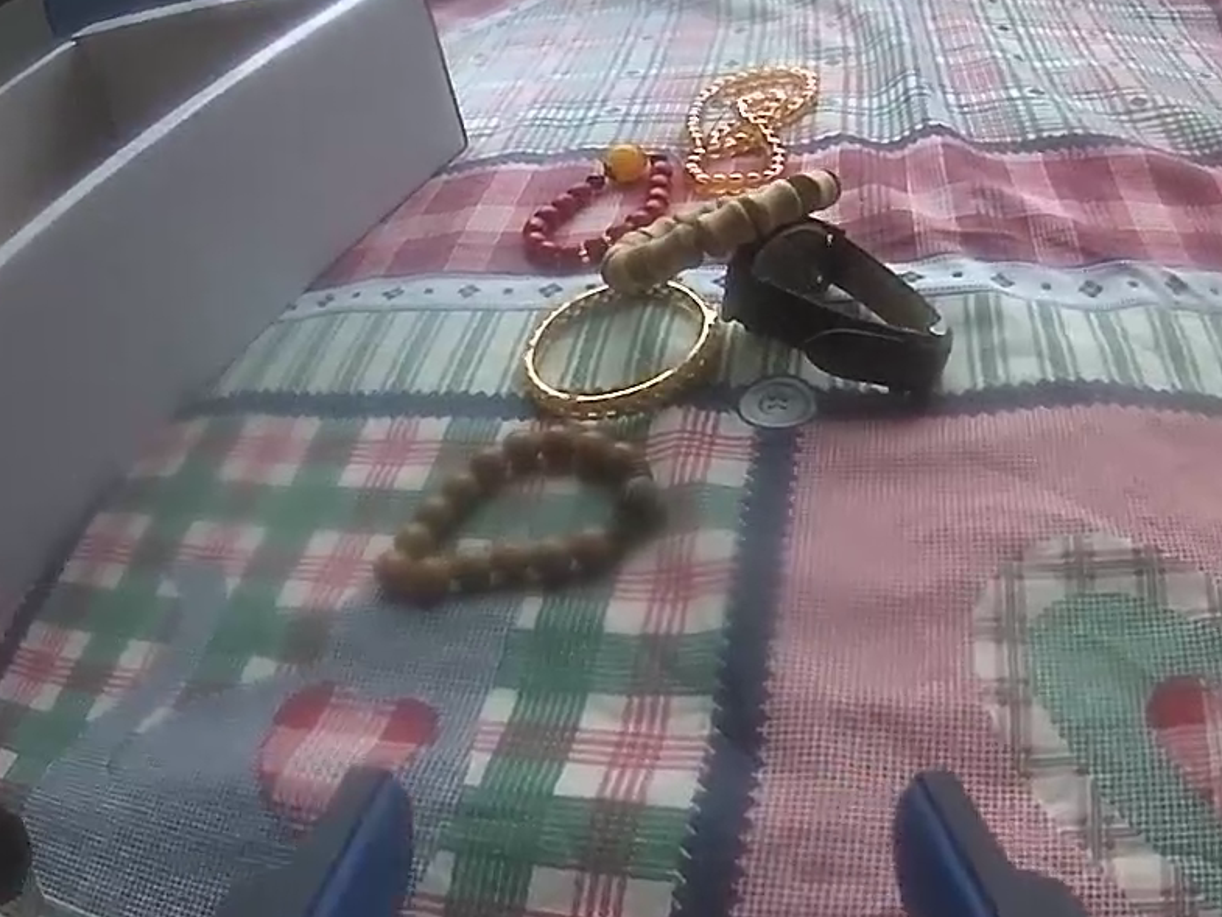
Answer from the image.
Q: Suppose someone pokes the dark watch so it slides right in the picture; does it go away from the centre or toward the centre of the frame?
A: away from the centre
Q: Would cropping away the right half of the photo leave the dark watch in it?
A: no
